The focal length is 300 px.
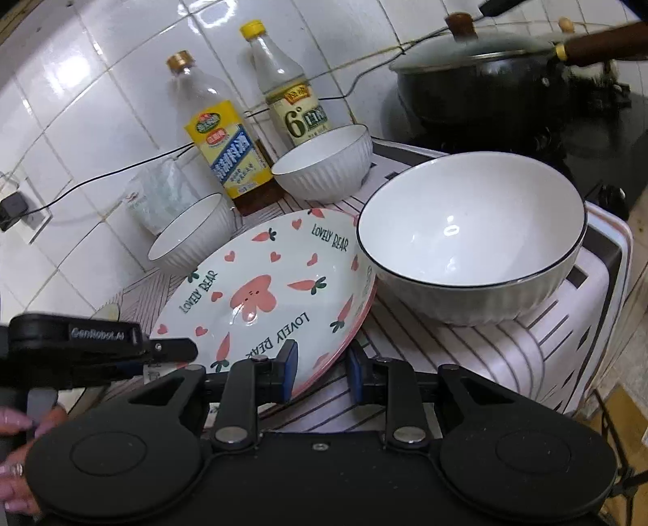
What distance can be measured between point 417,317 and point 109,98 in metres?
0.509

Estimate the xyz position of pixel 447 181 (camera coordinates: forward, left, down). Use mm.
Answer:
(172, -81, -64)

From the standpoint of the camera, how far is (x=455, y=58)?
24.1 cm

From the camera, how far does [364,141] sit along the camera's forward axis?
27.9cm

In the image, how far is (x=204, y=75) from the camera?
12.31 inches

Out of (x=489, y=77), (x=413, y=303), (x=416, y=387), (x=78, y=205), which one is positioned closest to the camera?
(x=416, y=387)

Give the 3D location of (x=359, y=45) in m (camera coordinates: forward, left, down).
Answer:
(0.395, -0.068, -0.406)

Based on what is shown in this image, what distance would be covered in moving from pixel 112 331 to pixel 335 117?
467 millimetres

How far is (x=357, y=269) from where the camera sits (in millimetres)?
200

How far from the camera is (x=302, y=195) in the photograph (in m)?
0.316

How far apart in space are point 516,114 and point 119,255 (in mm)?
631

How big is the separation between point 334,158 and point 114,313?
42.5cm

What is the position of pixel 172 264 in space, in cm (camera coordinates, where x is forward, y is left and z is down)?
(30.2, 16.2, -2.0)

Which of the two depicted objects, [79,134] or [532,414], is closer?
[532,414]

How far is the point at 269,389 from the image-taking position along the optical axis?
3.72 inches

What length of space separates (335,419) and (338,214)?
15.6cm

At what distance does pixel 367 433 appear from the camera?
6.0 centimetres

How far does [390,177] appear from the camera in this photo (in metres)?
0.321

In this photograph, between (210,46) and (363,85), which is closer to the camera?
(210,46)

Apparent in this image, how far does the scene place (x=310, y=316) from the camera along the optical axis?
0.210 meters

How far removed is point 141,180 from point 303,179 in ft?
0.921

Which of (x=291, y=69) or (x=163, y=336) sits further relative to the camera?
(x=291, y=69)

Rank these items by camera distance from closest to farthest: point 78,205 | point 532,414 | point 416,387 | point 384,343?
point 532,414 < point 416,387 < point 384,343 < point 78,205
